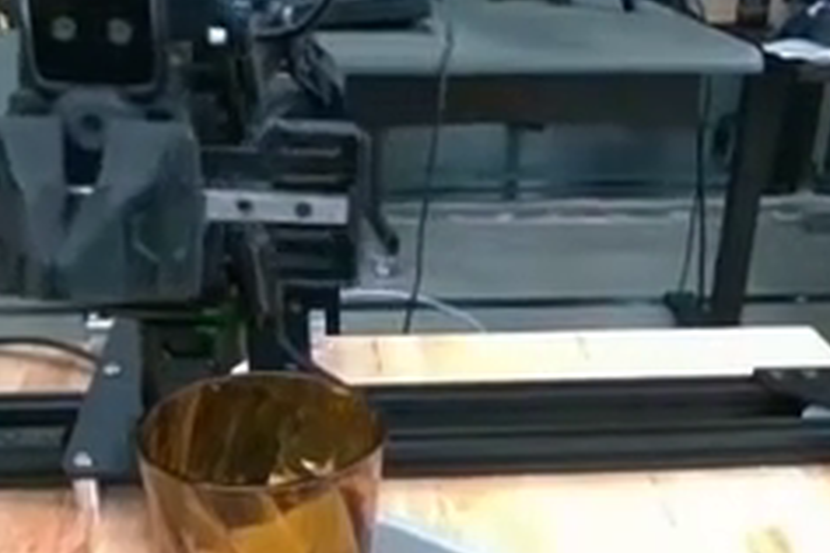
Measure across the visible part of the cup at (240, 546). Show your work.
True size: about 7.3 cm
Edges: (162, 546), (369, 546)
Size in pixels = 369 - 162 = 207 px
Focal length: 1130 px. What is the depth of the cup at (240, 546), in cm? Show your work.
Distance from the camera = focal length * true size / size in pixels = 1130 * 7.3 / 207 = 39.9 cm
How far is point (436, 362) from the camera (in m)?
0.712
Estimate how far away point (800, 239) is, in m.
3.335
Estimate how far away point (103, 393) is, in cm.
62.0
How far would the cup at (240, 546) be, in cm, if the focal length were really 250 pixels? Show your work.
Distance from the camera = focal length * true size / size in pixels = 250 * 7.3 / 207 = 8.8 cm
